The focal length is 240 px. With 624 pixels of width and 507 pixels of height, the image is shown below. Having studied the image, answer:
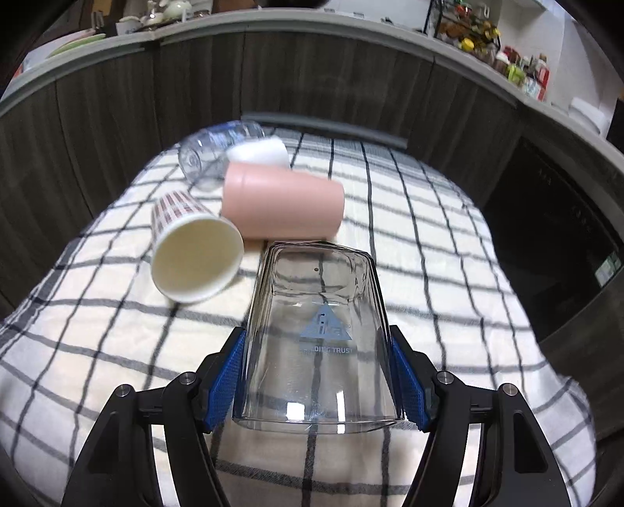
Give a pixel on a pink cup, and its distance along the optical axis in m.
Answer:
(282, 205), 0.193 m

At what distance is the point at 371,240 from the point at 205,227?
6.83 inches

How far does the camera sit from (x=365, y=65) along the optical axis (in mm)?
525

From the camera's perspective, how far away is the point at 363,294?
0.12 m

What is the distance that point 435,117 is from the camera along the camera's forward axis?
0.61m

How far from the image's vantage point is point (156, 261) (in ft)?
0.44

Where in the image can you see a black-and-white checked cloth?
(97, 332)

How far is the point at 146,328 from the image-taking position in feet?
0.50

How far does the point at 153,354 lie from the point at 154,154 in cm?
98.3

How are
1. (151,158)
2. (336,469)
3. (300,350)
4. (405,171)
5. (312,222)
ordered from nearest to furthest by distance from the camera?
1. (300,350)
2. (336,469)
3. (312,222)
4. (405,171)
5. (151,158)

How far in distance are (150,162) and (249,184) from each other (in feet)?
0.97

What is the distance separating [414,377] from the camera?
0.07 m

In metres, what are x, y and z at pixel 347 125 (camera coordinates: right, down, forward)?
(0.107, -0.477, 0.696)

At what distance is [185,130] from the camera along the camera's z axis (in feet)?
2.39

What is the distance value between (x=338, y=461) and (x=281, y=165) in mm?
275

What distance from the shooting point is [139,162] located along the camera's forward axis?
676 millimetres

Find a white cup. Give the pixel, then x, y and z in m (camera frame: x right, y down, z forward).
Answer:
(259, 152), at (-0.061, -0.126, 0.236)

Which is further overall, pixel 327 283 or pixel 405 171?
pixel 405 171

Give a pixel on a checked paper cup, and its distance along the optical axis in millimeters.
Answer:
(194, 254), 155 millimeters

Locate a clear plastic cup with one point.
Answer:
[218,154]

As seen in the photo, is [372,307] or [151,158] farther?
[151,158]

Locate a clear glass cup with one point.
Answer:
(318, 332)

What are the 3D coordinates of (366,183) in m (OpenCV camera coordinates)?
(0.077, -0.127, 0.338)
